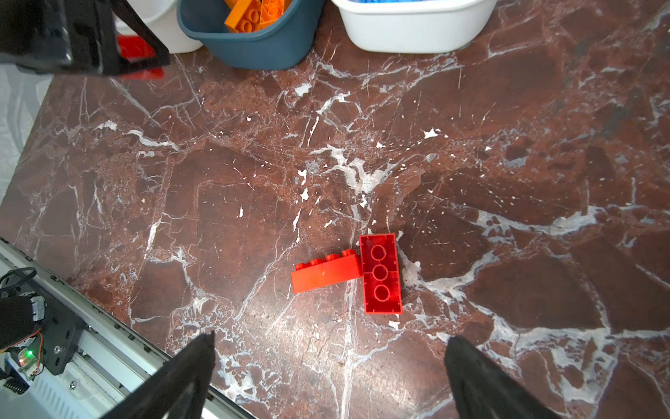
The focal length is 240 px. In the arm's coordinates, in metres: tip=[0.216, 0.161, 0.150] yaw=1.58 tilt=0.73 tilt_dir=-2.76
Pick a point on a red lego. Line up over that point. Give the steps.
Red lego: at (380, 268)
Where the gripper would land: (365, 301)
Offset right in the image ≈ 0.013 m
Offset up in the image ≈ 0.026 m
Image right, in the arm's axes = (cos(yaw), sin(yaw)) = (cos(1.58), sin(1.58)) = (-0.009, 1.000)
Image up, in the arm's axes = (-sin(yaw), cos(yaw)) = (-1.000, -0.009)
Move = offset right × image right + offset up × image up = 0.013 × (-0.009, 1.000) + 0.026 × (-1.000, -0.009) = (-0.026, 0.013) m
New position = tip + move = (0.216, 0.161) + (-0.026, 0.013) = (0.190, 0.174) m
Length of the move = √((-0.026)² + 0.013²) = 0.029 m
Already lined up (within 0.02 m)? 0.029 ≥ 0.02, so no
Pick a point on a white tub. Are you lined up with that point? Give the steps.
White tub: at (431, 27)
Where the gripper would land: (365, 301)
Offset right in the image ≈ 0.069 m
Offset up in the image ≈ 0.220 m
Image right, in the arm's axes = (cos(yaw), sin(yaw)) = (cos(1.58), sin(1.58)) = (-0.009, 1.000)
Image up, in the arm's axes = (-sin(yaw), cos(yaw)) = (-1.000, -0.009)
Move = offset right × image right + offset up × image up = 0.069 × (-0.009, 1.000) + 0.220 × (-1.000, -0.009) = (-0.221, 0.067) m
New position = tip + move = (0.216, 0.161) + (-0.221, 0.067) = (-0.005, 0.228) m
Length of the move = √((-0.221)² + 0.067²) = 0.231 m
Lined up (within 0.02 m)? 0.231 ≥ 0.02, so no
